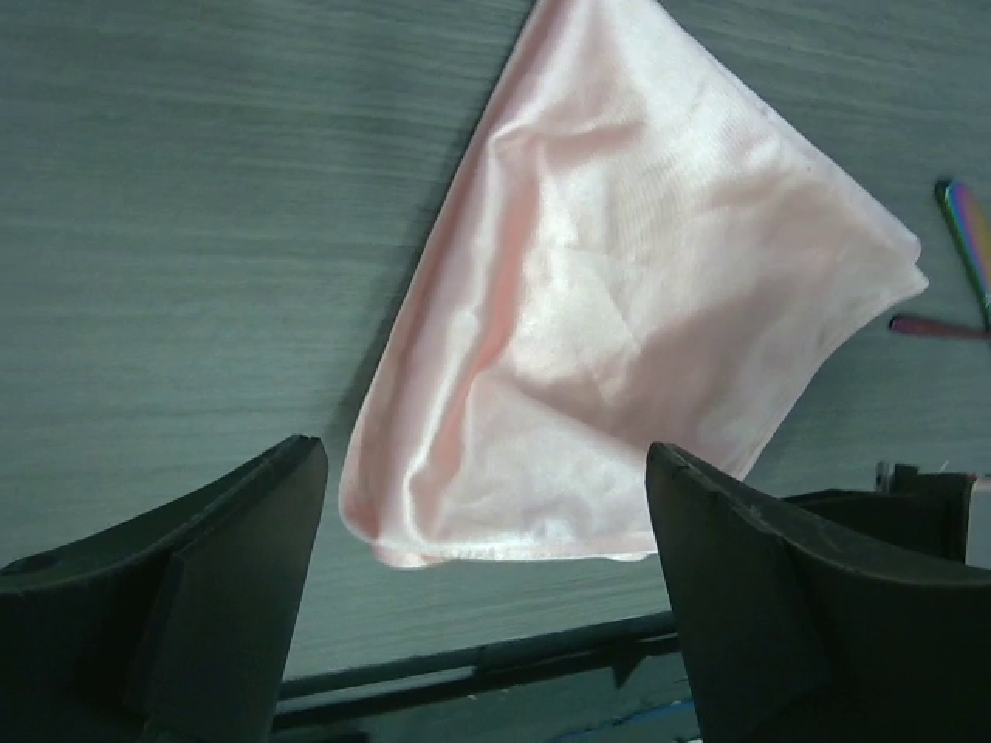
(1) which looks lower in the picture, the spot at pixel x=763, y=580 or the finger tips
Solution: In the picture, the spot at pixel x=763, y=580 appears lower than the finger tips.
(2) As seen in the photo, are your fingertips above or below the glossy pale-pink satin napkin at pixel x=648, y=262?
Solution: In the photo, the fingertips are below the glossy pale-pink satin napkin at pixel x=648, y=262.
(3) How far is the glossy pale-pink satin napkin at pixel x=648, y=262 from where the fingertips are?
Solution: Something like 16.5 centimeters.
